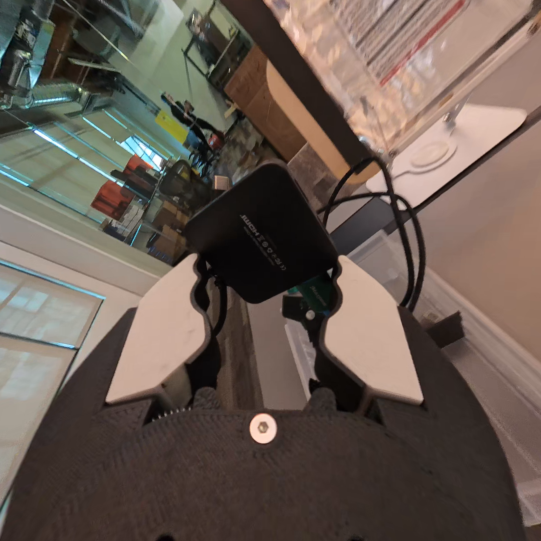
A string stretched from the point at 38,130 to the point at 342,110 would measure 5.84 meters.
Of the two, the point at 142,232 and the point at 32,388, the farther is the point at 142,232.
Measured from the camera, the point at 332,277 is 0.12 meters away.
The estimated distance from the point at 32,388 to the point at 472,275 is 2.91 meters.
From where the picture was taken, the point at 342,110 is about 0.34 meters away.
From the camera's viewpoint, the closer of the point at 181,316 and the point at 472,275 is the point at 181,316.
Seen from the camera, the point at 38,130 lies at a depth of 3.90 meters.
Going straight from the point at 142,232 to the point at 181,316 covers 3.96 meters.
